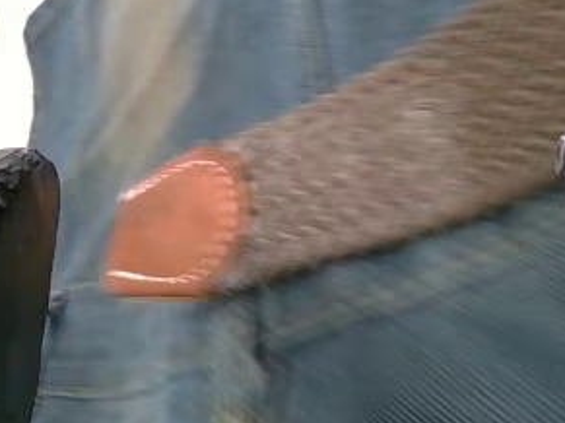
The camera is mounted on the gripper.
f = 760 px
### The braided belt @ (564, 51) — depth?
around 4.5 inches

### Distance of pixel (428, 344) from camera < 4 inches? Answer yes or no.
no

### Can you measure pixel (496, 193) to pixel (28, 396)?
around 3.0 inches

